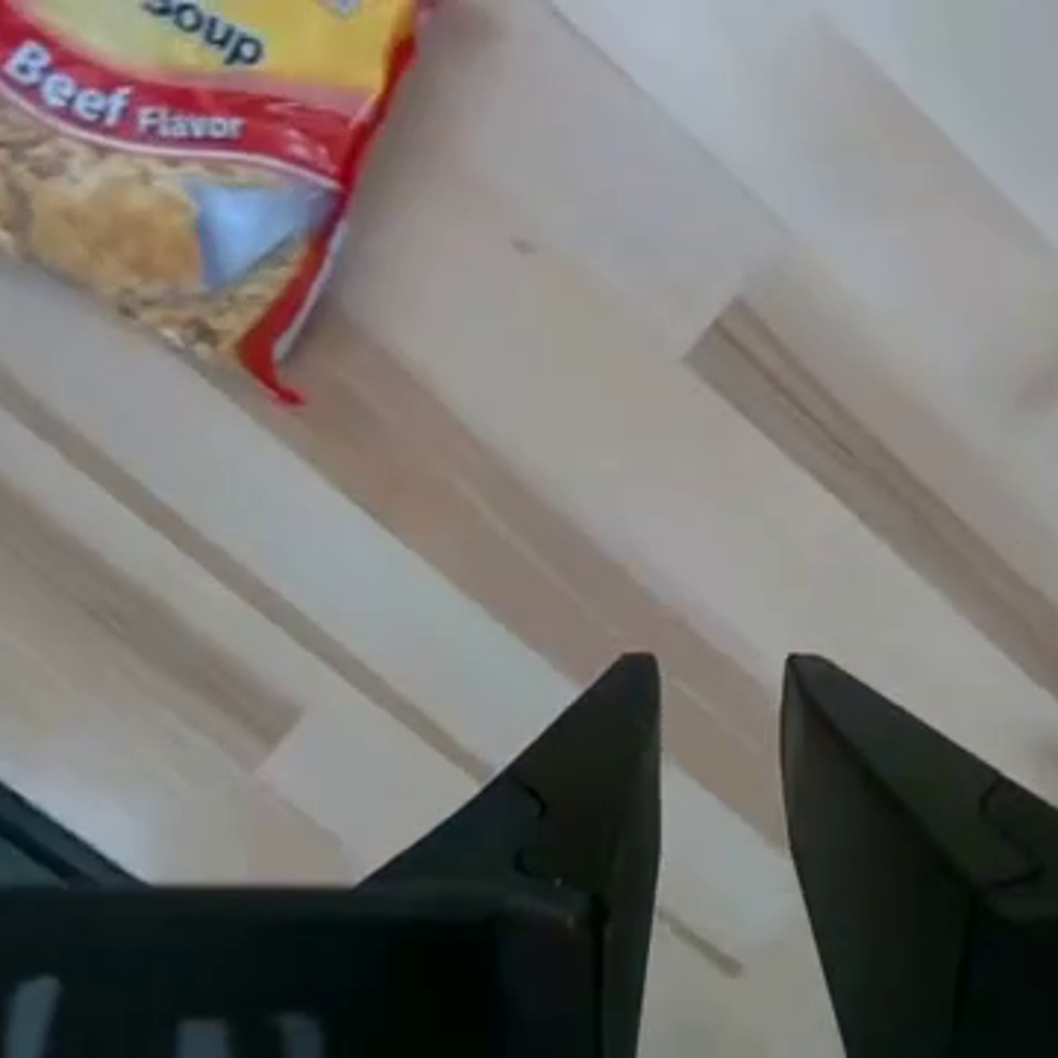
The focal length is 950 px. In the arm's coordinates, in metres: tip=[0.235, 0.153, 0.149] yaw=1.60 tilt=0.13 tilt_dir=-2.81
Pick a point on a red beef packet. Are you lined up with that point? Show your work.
Red beef packet: at (95, 119)
Spot straight below the gripper: (697, 468)
Offset right in the picture ≈ -0.137 m
Offset up in the picture ≈ 0.085 m
Picture right, in the arm's axes = (cos(yaw), sin(yaw)) = (cos(1.60), sin(1.60)) = (-0.029, 1.000)
Picture up, in the arm's axes = (-sin(yaw), cos(yaw)) = (-1.000, -0.029)
Move = offset right * picture right + offset up * picture up = -0.137 * (-0.029, 1.000) + 0.085 * (-1.000, -0.029) = (-0.081, -0.139) m
New position = tip + move = (0.235, 0.153) + (-0.081, -0.139) = (0.154, 0.014) m
Length of the move = sqrt((-0.081)^2 + (-0.139)^2) = 0.161 m
Lined up (within 0.02 m)? 0.161 >= 0.02, so no
